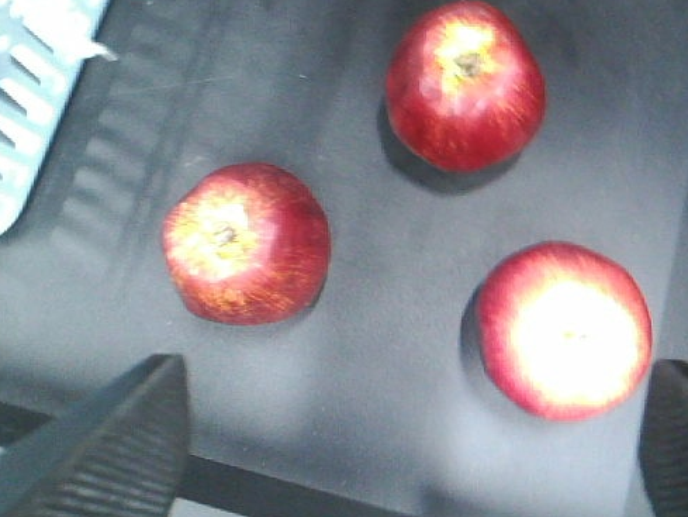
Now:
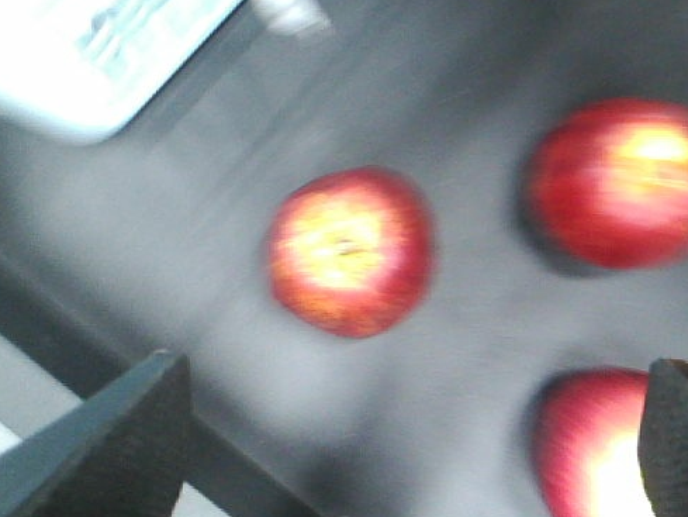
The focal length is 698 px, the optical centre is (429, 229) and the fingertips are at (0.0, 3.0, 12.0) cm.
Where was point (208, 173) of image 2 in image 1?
[108, 234]
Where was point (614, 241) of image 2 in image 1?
[469, 140]
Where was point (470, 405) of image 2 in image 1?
[418, 339]
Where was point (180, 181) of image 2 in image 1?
[85, 251]
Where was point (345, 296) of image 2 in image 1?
[237, 280]
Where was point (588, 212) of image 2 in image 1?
[435, 121]
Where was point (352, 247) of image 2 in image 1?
[227, 236]
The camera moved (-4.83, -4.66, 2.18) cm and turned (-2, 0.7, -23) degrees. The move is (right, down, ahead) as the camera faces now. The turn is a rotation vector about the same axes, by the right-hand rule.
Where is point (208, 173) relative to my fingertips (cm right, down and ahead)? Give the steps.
Match in image 1: (108, 234)
Lens distortion: small
Without the rotation = (108, 234) rotated by (2, -0.7, 23) degrees = (125, 82)
Disparity in y = 82 − 173 = -91 px
Pixels from centre = 82 − 229 = -147 px
Depth = (focal length × move down − pixels from centre × move ahead) / disparity = (698 × (-4.66) − (-147) × 2.18) / (-91) = (-3252.68 − (-320.46)) / (-91) = -2932.22 / (-91) = 32.2 cm
Right of the camera = (x − centre x) × depth / focal length = (208 − 429) × 32.2 / 698 = -10.2 cm
Down from the camera = (y − centre y) × depth / focal length = (173 − 229) × 32.2 / 698 = -2.6 cm
From the fingertips = (right, down, depth) − fingertips = (-10.2, -2.6, 32.2) − (0.0, 3.0, 12.0) = (-10.2, -5.6, 20.2) cm
Between the fingers? no
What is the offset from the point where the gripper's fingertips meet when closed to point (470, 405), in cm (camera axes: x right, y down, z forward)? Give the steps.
Match in image 1: (418, 339)
Lens distortion: small
Without the rotation = (418, 339) rotated by (2, -0.7, 23) degrees = (373, 300)
Disparity in y = 300 − 405 = -105 px
Pixels from centre = 300 − 229 = 71 px
Depth = (focal length × move down − pixels from centre × move ahead) / disparity = (698 × (-4.66) − 71 × 2.18) / (-105) = (-3252.68 − 154.78) / (-105) = -3407.46 / (-105) = 32.5 cm
Right of the camera = (x − centre x) × depth / focal length = (470 − 429) × 32.5 / 698 = 1.9 cm
Down from the camera = (y − centre y) × depth / focal length = (405 − 229) × 32.5 / 698 = 8.2 cm
From the fingertips = (right, down, depth) − fingertips = (1.9, 8.2, 32.5) − (0.0, 3.0, 12.0) = (1.9, 5.2, 20.5) cm
Between the fingers? no
